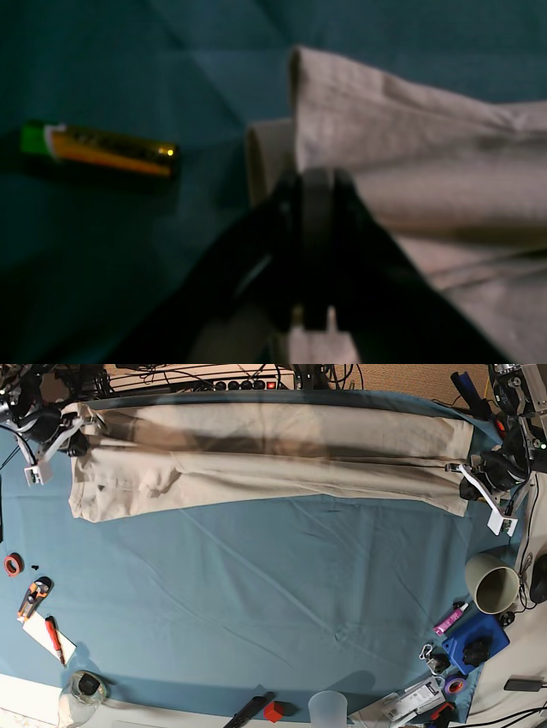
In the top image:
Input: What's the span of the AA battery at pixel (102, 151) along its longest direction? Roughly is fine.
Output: ~5cm
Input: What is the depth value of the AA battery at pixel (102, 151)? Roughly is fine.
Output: ~13cm
